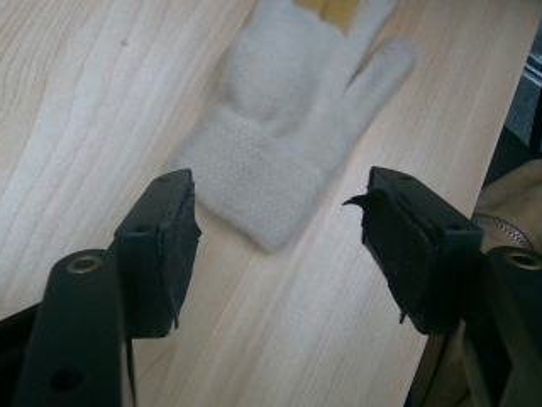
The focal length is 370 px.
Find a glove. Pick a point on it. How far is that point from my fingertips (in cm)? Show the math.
Where the fingertips would meet: pixel (289, 224), depth ≈ 11.2 cm
Glove: pixel (265, 151), depth ≈ 19.2 cm
Ahead = object depth − fingertip depth = 19.2 − 11.2 = 8.0 cm
Right of the fingertips ≈ -0.5 cm
Down from the fingertips ≈ -3.3 cm
Straight-line distance = √(ahead² + right² + down²) = √(8.0² + (-0.5)² + (-3.3)²) = 8.7 cm
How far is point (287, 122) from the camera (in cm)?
19.7
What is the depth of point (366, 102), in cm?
22.1
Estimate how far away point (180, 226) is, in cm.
9.2
